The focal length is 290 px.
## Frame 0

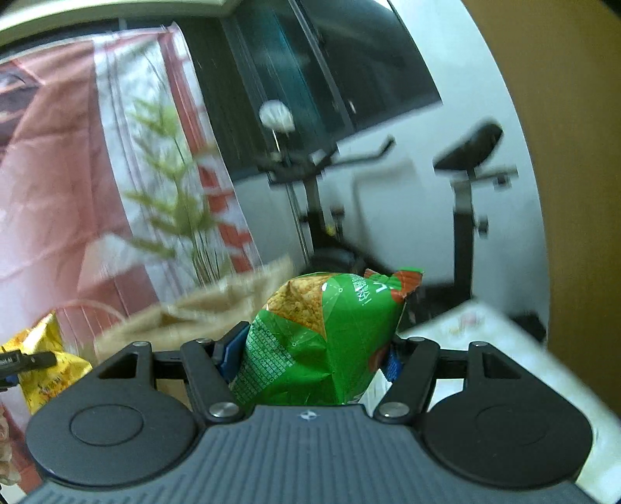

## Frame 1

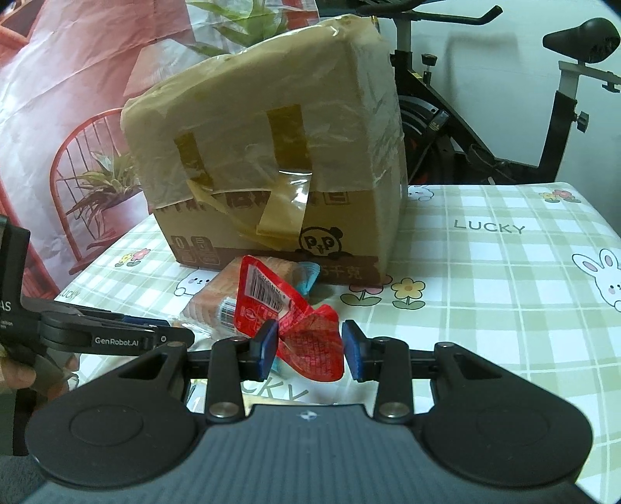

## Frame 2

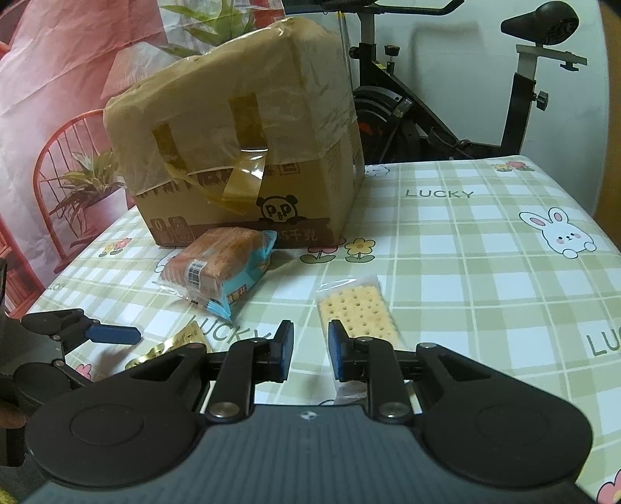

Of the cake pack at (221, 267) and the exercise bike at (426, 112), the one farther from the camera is the exercise bike.
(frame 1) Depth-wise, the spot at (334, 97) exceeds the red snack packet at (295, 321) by 0.033 m.
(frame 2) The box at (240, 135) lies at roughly 0.249 m from the camera.
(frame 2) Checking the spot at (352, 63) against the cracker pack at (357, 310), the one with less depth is the cracker pack at (357, 310).
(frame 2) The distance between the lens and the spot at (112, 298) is 0.330 m.
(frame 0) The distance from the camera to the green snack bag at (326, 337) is 0.100 m.
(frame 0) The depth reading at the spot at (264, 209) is 1.484 m.
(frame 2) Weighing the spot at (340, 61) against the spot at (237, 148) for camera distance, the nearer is the spot at (237, 148).
